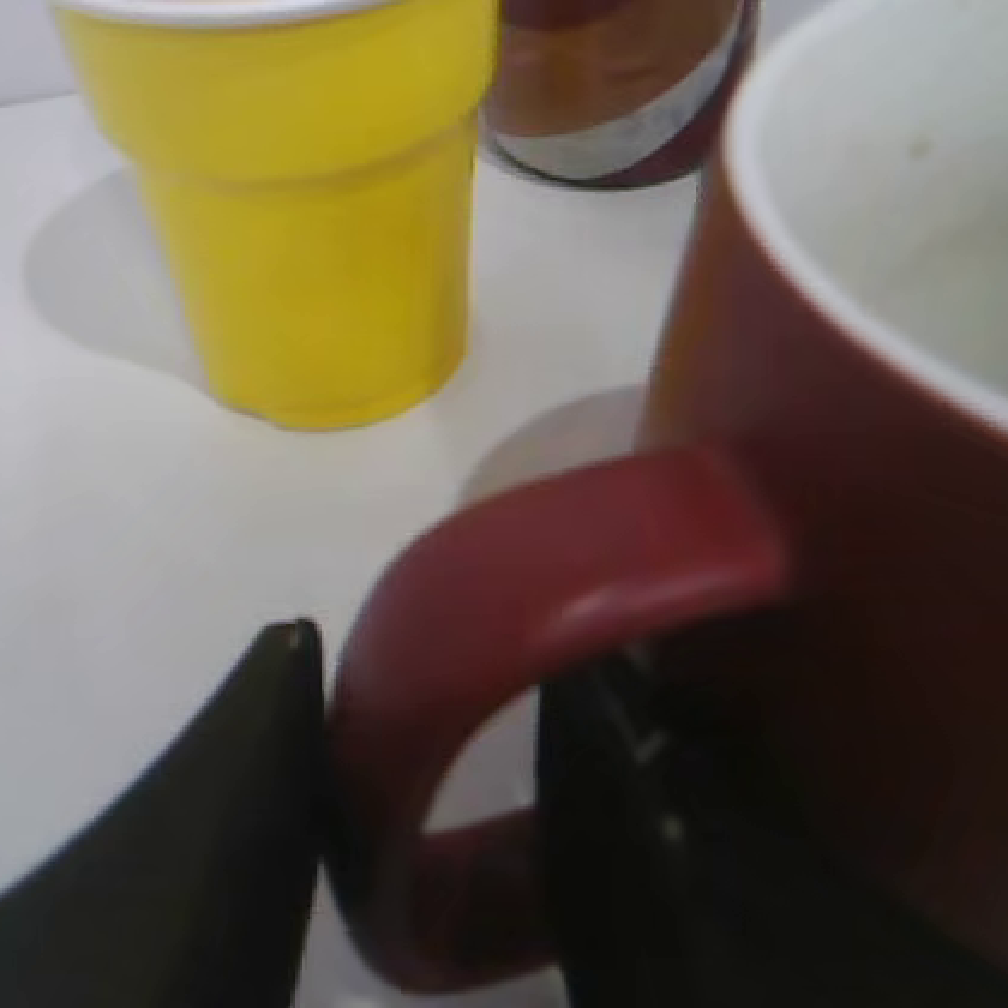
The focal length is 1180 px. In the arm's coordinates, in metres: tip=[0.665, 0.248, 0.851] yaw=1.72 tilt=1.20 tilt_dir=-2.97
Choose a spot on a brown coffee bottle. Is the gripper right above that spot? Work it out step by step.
Brown coffee bottle: at (630, 13)
Spot straight below the gripper: (439, 871)
Gap right in the image ≈ 0.039 m
Gap up in the image ≈ 0.141 m
Image right, in the arm's axes = (cos(yaw), sin(yaw)) = (cos(1.72), sin(1.72)) = (-0.149, 0.989)
Image up, in the arm's axes = (-sin(yaw), cos(yaw)) = (-0.989, -0.149)
Move = gap right · image right + gap up · image up = 0.039 · (-0.149, 0.989) + 0.141 · (-0.989, -0.149) = (-0.145, 0.018) m
Goal = tip + move = (0.665, 0.248) + (-0.145, 0.018) = (0.520, 0.266) m
Distance to move = √((-0.145)² + 0.018²) = 0.146 m
Lined up (within 0.02 m)? 0.146 ≥ 0.02, so no
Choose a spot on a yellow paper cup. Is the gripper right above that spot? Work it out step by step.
Yellow paper cup: at (270, 145)
Spot straight below the gripper: (439, 871)
Gap right in the image ≈ -0.018 m
Gap up in the image ≈ 0.068 m
Image right, in the arm's axes = (cos(yaw), sin(yaw)) = (cos(1.72), sin(1.72)) = (-0.149, 0.989)
Image up, in the arm's axes = (-sin(yaw), cos(yaw)) = (-0.989, -0.149)
Move = gap right · image right + gap up · image up = -0.018 · (-0.149, 0.989) + 0.068 · (-0.989, -0.149) = (-0.065, -0.028) m
Goal = tip + move = (0.665, 0.248) + (-0.065, -0.028) = (0.600, 0.220) m
Distance to move = √((-0.065)² + (-0.028)²) = 0.071 m
Lined up (within 0.02 m)? 0.071 ≥ 0.02, so no
